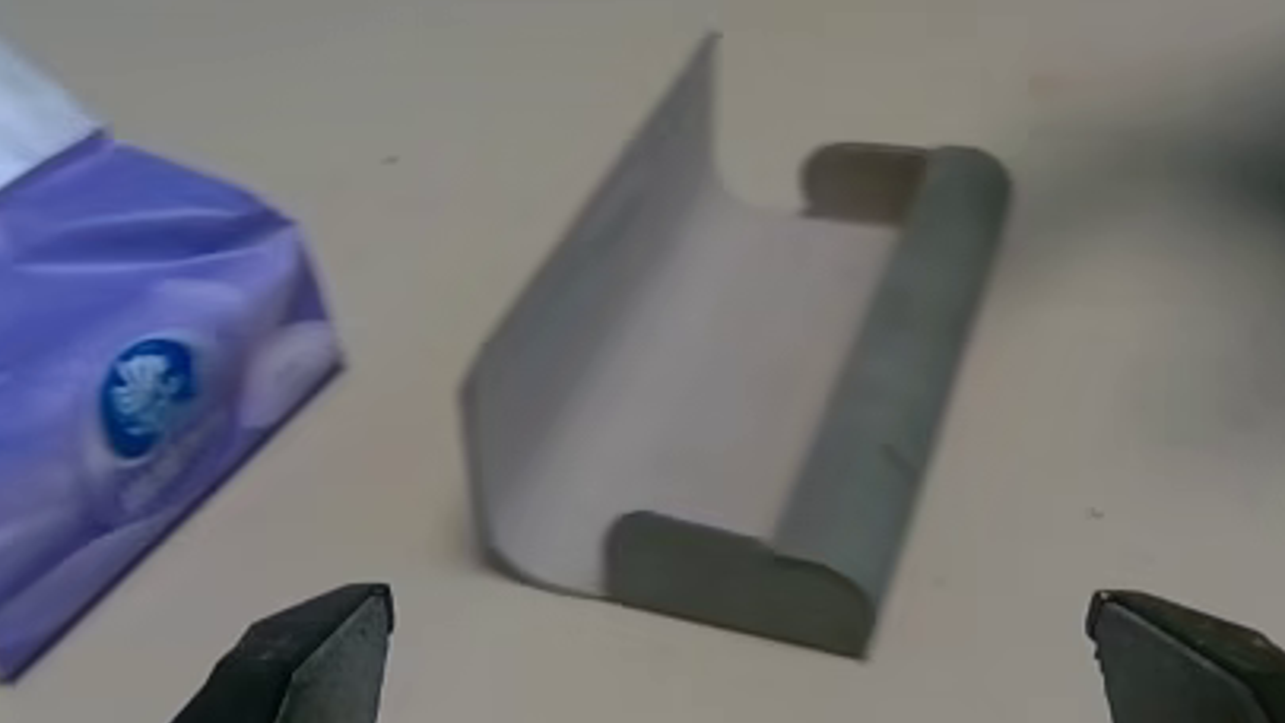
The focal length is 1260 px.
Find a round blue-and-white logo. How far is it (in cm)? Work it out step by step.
Pixel: (153, 382)
Edge pixels: (105, 435), (190, 350)
Apparent size = √((190 − 105)² + (435 − 350)²) = 120 px
Actual size ≈ 2.6 cm
Depth = focal length × actual size ÷ apparent size = 1260 × 2.6 ÷ 120 = 27.3 cm
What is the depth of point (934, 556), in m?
0.250
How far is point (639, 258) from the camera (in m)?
0.300
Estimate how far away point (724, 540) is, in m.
0.233
